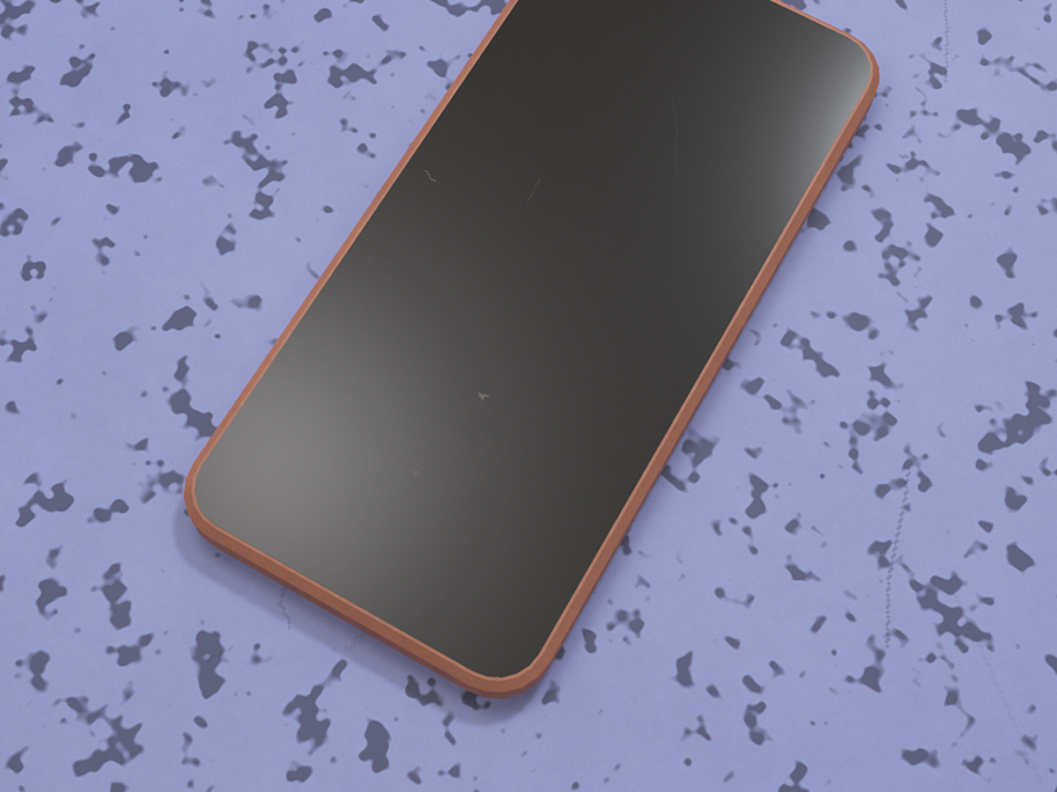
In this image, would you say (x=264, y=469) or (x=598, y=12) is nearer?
(x=264, y=469)

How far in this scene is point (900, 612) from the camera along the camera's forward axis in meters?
0.292

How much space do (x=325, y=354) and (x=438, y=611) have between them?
1.94 inches

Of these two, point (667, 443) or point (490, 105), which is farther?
point (490, 105)

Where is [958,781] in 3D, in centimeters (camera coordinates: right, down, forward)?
(6.9, 6.2, 28.2)

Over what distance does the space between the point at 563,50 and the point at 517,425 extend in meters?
0.075

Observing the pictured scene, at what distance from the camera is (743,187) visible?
31.2cm

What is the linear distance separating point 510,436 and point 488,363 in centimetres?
1.4

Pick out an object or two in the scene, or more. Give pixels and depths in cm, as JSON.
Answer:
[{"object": "phone", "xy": [530, 322], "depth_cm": 30.1}]

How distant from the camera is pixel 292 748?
0.282m

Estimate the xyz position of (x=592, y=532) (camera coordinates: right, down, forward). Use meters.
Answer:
(0.011, 0.023, 0.287)

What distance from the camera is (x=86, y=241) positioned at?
12.39 inches

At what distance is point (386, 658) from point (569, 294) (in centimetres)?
7.0

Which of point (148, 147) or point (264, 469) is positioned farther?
point (148, 147)

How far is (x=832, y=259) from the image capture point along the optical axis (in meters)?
0.316

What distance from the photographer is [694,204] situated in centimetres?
31.0

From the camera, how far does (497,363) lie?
298mm

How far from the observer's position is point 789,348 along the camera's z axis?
30.9cm
